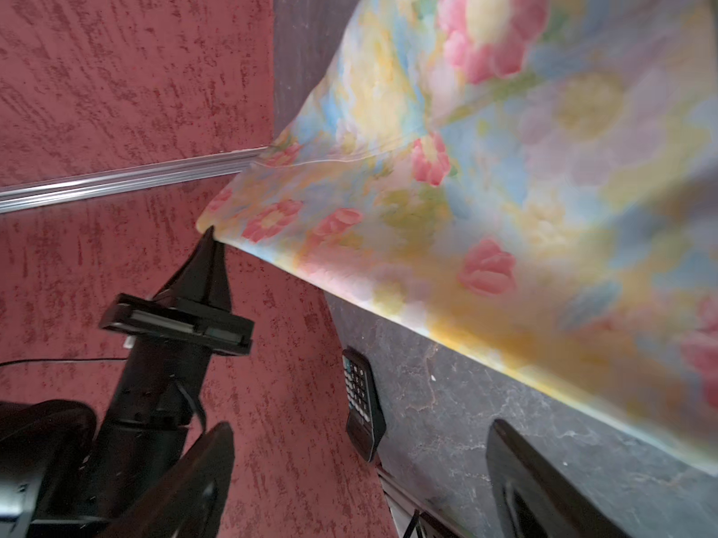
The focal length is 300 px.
L/R offset to the cloth at pixel (497, 182) from the tips?
A: right 75 millimetres
B: left 75 millimetres
A
how far in front of the tool tip is the cloth at pixel (497, 182), along the approach
A: 105 millimetres
B: 51 millimetres
A
Sideways distance, fingertips to the black calculator (millimetres)?
Right 9 millimetres
